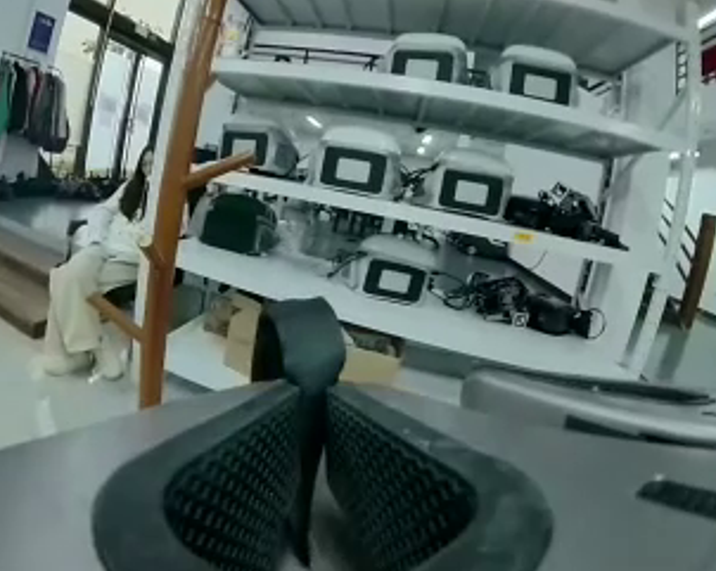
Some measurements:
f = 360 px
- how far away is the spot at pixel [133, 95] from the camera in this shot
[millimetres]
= 4360
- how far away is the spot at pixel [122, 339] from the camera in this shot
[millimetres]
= 1519
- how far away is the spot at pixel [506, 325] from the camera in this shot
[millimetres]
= 1437
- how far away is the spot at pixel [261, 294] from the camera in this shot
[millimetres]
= 1310
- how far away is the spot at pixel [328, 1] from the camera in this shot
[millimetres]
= 1218
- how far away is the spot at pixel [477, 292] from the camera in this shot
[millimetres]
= 1544
